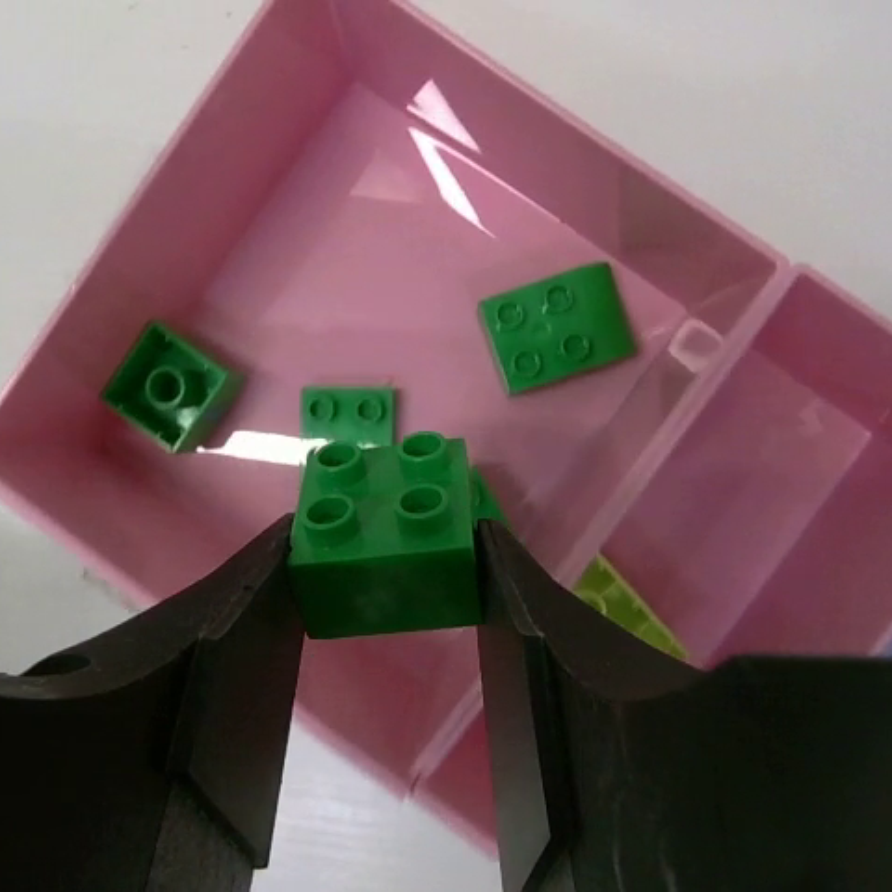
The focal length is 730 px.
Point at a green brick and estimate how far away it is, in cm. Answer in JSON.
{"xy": [380, 562], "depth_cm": 12.1}
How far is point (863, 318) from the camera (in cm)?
18.0
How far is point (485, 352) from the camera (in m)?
0.250
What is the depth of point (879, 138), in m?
0.245
